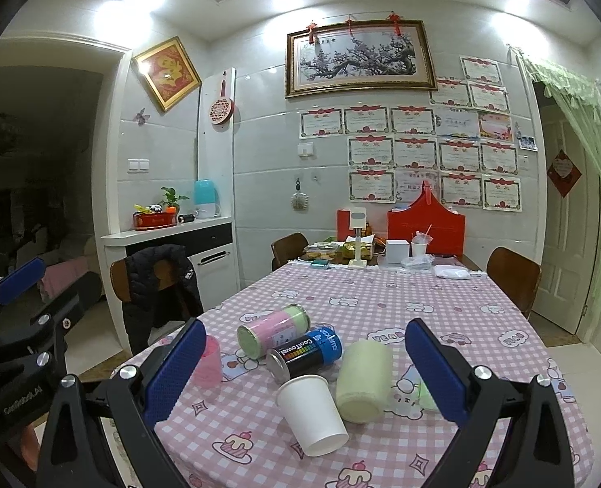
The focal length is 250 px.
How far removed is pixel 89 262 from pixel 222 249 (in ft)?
5.834

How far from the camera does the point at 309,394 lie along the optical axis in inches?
9.87

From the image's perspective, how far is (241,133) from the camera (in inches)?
64.25

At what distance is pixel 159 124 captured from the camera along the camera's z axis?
1.377 metres

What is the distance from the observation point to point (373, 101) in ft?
4.170

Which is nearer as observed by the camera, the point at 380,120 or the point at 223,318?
the point at 223,318

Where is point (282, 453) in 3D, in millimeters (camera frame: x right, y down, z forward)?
(-22, 246, 217)

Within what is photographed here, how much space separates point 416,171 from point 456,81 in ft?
2.203

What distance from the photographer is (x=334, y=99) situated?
4.440 ft

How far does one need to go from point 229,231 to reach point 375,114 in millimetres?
1246

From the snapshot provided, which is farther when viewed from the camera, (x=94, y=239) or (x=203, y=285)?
(x=94, y=239)

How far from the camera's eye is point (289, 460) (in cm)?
20.6

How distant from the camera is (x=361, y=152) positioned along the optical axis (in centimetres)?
136.5

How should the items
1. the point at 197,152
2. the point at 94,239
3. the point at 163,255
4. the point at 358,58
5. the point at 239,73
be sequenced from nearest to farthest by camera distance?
the point at 163,255 < the point at 358,58 < the point at 239,73 < the point at 197,152 < the point at 94,239

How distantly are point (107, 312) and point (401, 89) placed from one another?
3.095m

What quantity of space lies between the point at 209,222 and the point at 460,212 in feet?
5.053

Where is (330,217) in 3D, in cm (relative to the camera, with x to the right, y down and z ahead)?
(18.1, -16.4, 150.9)

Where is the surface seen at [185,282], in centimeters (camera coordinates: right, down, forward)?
(-56.0, 18.6, 111.4)

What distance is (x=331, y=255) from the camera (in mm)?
1108

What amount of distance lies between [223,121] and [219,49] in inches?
31.00

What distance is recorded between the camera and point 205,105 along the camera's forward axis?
5.438 ft

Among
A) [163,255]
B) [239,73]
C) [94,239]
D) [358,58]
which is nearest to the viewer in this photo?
[163,255]

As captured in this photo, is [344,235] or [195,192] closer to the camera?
[344,235]
